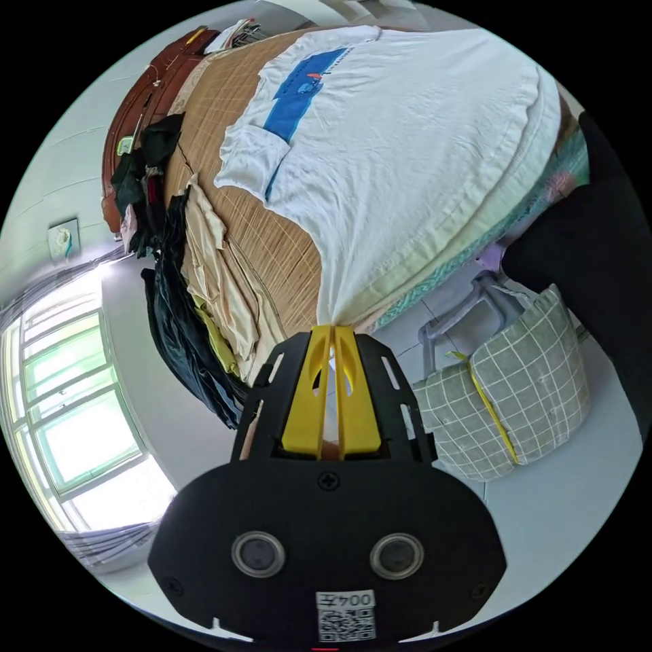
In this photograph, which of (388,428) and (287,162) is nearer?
(388,428)

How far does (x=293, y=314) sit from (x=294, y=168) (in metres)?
0.310

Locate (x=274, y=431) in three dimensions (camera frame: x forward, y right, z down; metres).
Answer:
(0.063, -0.020, 0.036)

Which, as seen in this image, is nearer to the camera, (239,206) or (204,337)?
(239,206)

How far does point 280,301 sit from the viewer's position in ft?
1.361

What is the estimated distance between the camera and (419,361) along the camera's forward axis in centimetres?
88.5

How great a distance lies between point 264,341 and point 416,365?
2.452 ft

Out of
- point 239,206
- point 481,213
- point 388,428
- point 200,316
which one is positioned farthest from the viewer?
point 200,316

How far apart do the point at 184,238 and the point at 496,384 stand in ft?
3.343

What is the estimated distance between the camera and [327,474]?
1.90 inches

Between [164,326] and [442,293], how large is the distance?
126.8 centimetres

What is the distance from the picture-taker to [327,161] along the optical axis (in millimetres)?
264

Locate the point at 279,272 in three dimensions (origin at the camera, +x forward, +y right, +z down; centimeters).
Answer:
(40.5, -11.1, -13.4)

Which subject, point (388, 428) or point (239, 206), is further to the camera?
point (239, 206)

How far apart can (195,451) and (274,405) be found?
6.482 feet

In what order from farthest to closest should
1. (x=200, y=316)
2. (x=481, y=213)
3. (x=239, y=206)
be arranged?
(x=200, y=316), (x=239, y=206), (x=481, y=213)

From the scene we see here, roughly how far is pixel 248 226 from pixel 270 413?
51.1 centimetres

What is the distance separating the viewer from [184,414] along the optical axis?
1348 mm

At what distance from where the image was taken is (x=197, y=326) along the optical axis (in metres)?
0.634

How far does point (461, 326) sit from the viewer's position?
705mm

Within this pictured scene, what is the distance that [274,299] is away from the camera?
43.4 centimetres

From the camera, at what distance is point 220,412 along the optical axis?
0.725 metres

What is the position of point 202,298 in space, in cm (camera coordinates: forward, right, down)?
(59.3, -45.6, -12.2)
